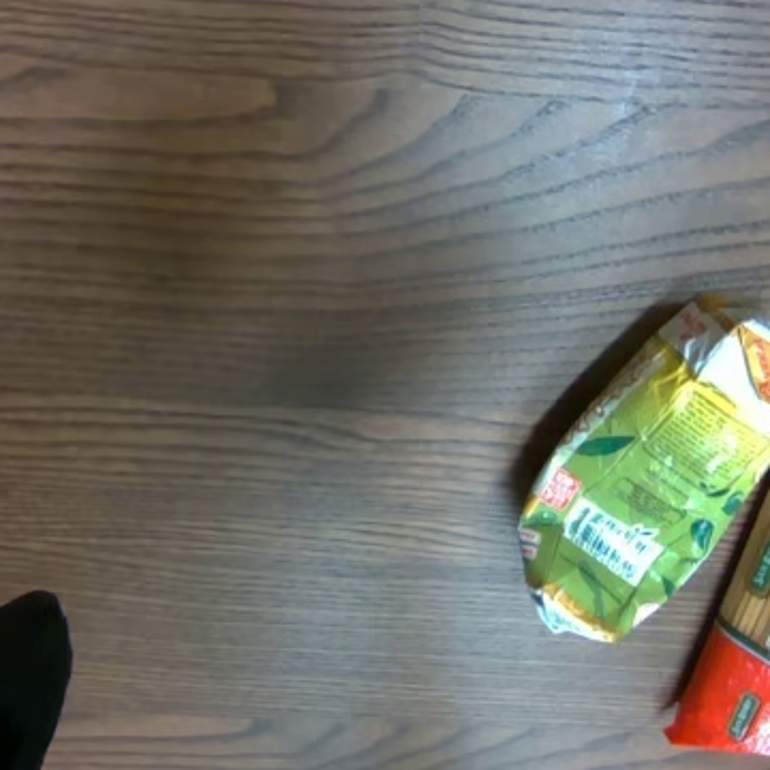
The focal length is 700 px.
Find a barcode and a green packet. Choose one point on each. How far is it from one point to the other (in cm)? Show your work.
Barcode: at (621, 546), depth ≈ 26.2 cm
Green packet: at (664, 456), depth ≈ 24.4 cm
Offset across the image ≈ 3.7 cm
Depth offset = 26.2 - 24.4 = 1.8 cm
Straight-line distance = √(offset across the image² + depth offset²) = √(3.7² + 1.8²) = 4.1 cm
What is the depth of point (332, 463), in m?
0.295
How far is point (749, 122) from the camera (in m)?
0.252
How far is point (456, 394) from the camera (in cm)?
28.5
